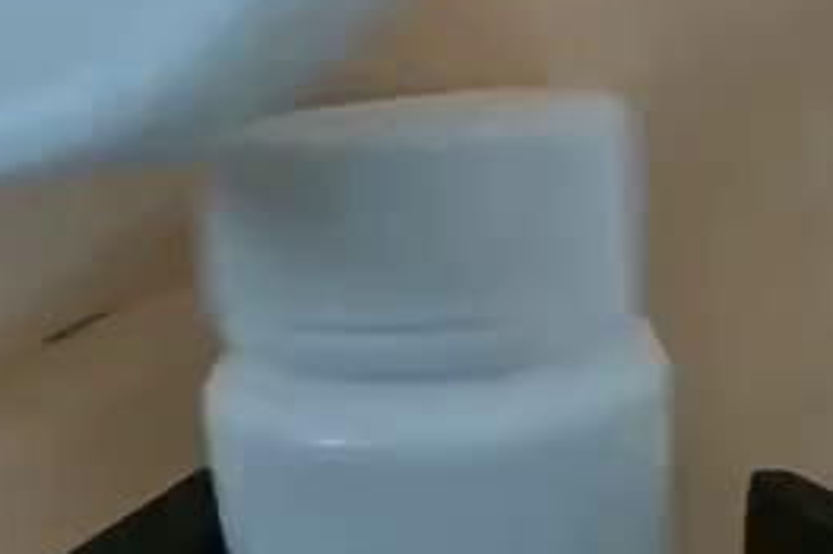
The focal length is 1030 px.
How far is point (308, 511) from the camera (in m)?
0.085
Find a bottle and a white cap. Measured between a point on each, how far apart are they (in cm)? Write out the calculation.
Bottle: pixel (441, 378), depth ≈ 8.3 cm
White cap: pixel (419, 220), depth ≈ 8.0 cm
Difference in the image plane ≈ 1.3 cm
Depth difference = 8.3 - 8.0 = 0.3 cm
Straight-line distance = √(difference in the image plane² + depth difference²) = √(1.3² + 0.3²) = 1.3 cm
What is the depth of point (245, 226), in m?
0.085
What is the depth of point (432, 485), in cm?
8.2
